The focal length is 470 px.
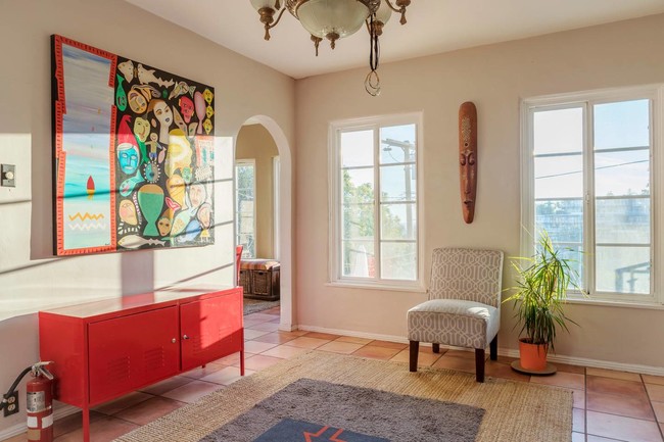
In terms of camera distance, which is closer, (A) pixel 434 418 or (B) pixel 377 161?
(A) pixel 434 418

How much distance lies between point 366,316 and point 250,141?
4.06 m

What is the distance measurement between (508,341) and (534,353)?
51 centimetres

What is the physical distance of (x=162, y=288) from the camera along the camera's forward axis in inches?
139

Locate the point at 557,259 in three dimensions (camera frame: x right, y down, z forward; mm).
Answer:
(1732, 299, 3643)

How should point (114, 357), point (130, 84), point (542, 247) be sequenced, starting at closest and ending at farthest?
point (114, 357) → point (130, 84) → point (542, 247)

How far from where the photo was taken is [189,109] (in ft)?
12.2

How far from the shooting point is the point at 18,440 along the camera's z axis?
2.57 m

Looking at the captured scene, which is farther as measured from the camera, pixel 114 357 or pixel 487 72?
pixel 487 72

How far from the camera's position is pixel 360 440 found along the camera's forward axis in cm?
254

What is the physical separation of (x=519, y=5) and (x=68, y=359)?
12.2 feet

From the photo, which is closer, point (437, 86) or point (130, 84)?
point (130, 84)

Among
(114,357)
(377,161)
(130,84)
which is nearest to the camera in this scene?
(114,357)

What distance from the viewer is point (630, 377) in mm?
3559

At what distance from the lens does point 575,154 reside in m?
3.91

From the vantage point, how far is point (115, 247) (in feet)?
10.4

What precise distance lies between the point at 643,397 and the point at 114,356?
3.36 metres

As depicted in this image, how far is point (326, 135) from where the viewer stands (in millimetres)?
4992

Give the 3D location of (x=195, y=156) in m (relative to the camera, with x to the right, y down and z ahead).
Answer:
(-1.09, -0.52, 3.79)

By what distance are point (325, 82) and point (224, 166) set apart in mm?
1588

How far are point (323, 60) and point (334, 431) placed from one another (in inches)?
131

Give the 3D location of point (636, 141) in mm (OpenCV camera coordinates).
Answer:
(2394, -626, 3719)

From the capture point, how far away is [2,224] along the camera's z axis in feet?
8.52
